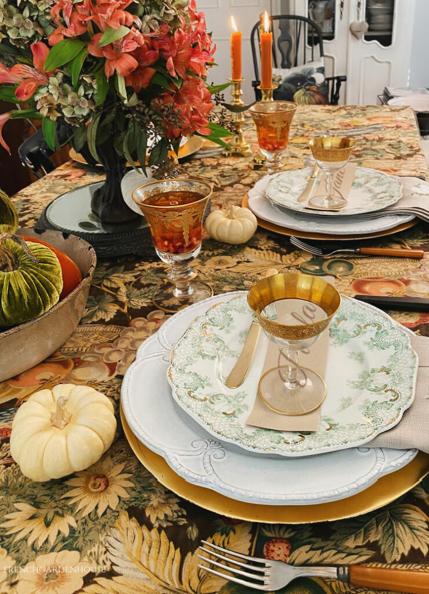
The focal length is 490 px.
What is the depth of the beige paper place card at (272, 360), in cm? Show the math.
Edge pixels: (328, 328), (248, 425)
Actual size across the view ≈ 12.7 cm
Size in pixels = √((328 - 248)² + (425 - 328)²) = 126 px
Depth = focal length × actual size / size in pixels = 490 × 12.7 / 126 = 49.4 cm
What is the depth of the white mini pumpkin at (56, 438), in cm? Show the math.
Edge pixels: (10, 432), (115, 432)
Actual size across the view ≈ 10.6 cm
Size in pixels = 115 - 10 = 105 px
Depth = focal length × actual size / size in pixels = 490 × 10.6 / 105 = 49.5 cm
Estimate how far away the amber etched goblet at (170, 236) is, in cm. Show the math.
Edge pixels: (169, 178), (194, 302)
Actual size across the view ≈ 20.0 cm
Size in pixels = √((194 - 169)² + (302 - 178)²) = 126 px
Depth = focal length × actual size / size in pixels = 490 × 20.0 / 126 = 77.8 cm
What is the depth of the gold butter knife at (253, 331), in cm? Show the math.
Edge pixels: (277, 270), (232, 388)
Actual size across the view ≈ 15.3 cm
Size in pixels = √((277 - 232)² + (388 - 270)²) = 126 px
Depth = focal length × actual size / size in pixels = 490 × 15.3 / 126 = 59.5 cm
